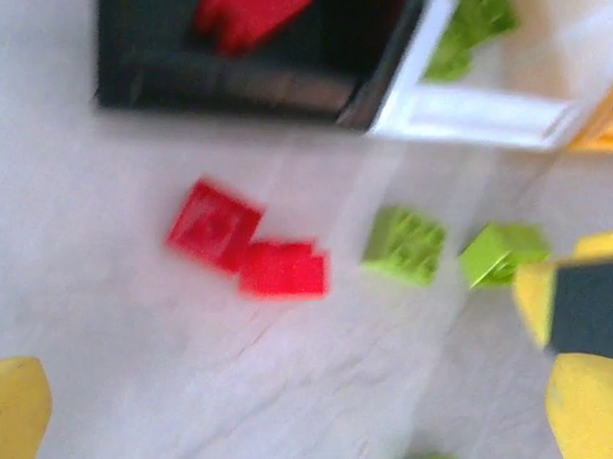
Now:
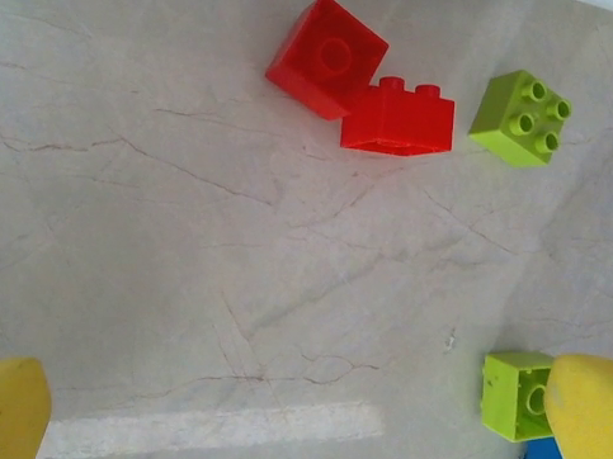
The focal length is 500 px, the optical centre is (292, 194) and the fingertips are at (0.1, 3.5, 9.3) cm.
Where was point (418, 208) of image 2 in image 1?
[318, 336]
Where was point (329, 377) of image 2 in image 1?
out of view
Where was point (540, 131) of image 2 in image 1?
[420, 256]
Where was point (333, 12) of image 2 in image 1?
[211, 190]
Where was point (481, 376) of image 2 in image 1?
out of view
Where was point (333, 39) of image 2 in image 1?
[213, 213]
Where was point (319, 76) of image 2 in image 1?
[207, 243]
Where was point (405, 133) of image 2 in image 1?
[282, 288]
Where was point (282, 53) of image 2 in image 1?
[175, 225]
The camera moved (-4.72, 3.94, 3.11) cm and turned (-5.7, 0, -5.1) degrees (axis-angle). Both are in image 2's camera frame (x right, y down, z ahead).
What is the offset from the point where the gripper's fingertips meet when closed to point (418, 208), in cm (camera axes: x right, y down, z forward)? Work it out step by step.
In image 1: (318, 336)
Lens distortion: small
Corrected for the turn = (318, 336) rotated by (5.7, 0, 5.1) degrees = (307, 285)
Parallax in x = 307 - 418 = -111 px
Pixels from centre = 307 - 292 = 15 px
Depth = (focal length * move right - pixels from centre * move ahead) / parallax = (500 * (-4.72) - 15 * 3.11) / (-111) = (-2360 - 46.65) / (-111) = -2406.65 / (-111) = 21.7 cm
Right of the camera = (x - centre x) * depth / focal length = (418 - 292) * 21.7 / 500 = 5.5 cm
Down from the camera = (y - centre y) * depth / focal length = (208 - 194) * 21.7 / 500 = 0.6 cm
From the fingertips = (right, down, depth) - fingertips = (5.5, 0.6, 21.7) - (0.1, 3.5, 9.3) = (5.4, -2.9, 12.4) cm
Between the fingers? no
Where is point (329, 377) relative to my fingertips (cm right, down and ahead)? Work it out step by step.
In image 1: out of view, so can't triangulate
Depth ≈ 20.2 cm
Right of the camera = (x - centre x) * depth / focal length = (329 - 292) * 20.2 / 500 = 1.5 cm
Down from the camera = (y - centre y) * depth / focal length = (377 - 194) * 20.2 / 500 = 7.4 cm
From the fingertips = (right, down, depth) - fingertips = (1.5, 7.4, 20.2) - (0.1, 3.5, 9.3) = (1.4, 3.9, 10.9) cm
Between the fingers? no
